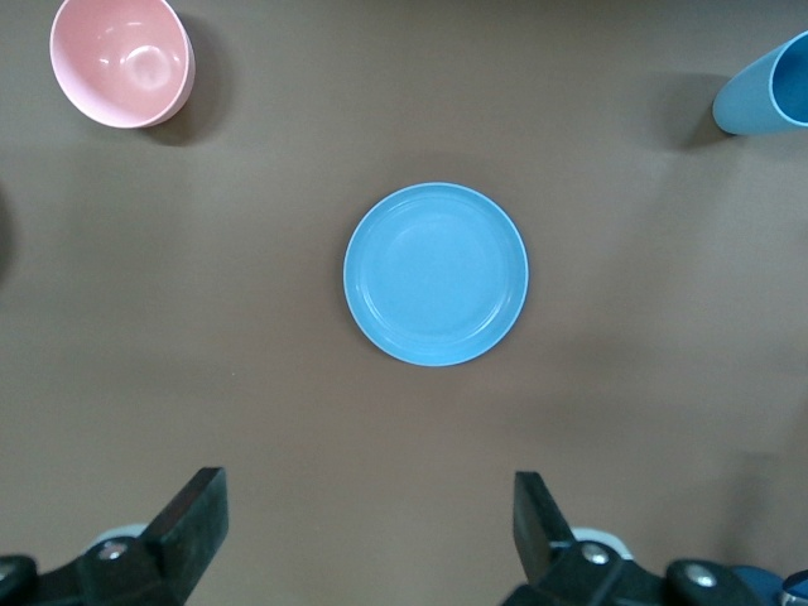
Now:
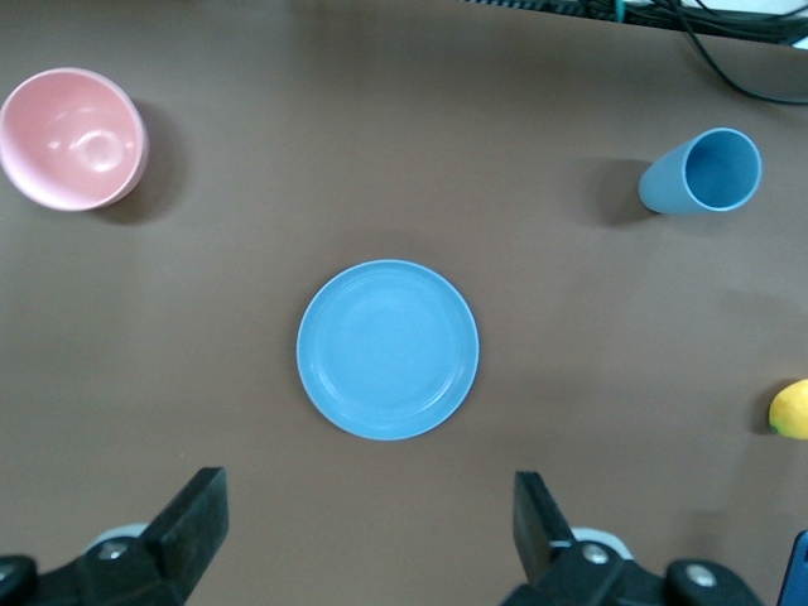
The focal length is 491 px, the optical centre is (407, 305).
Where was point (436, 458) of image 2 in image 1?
[480, 387]
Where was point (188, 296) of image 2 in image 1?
[237, 218]
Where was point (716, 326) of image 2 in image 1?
[788, 261]
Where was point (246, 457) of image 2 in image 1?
[294, 378]
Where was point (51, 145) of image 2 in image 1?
[101, 61]
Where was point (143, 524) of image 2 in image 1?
[198, 436]
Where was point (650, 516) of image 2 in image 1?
[698, 455]
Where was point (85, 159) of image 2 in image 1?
[134, 76]
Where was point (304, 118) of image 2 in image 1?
[353, 30]
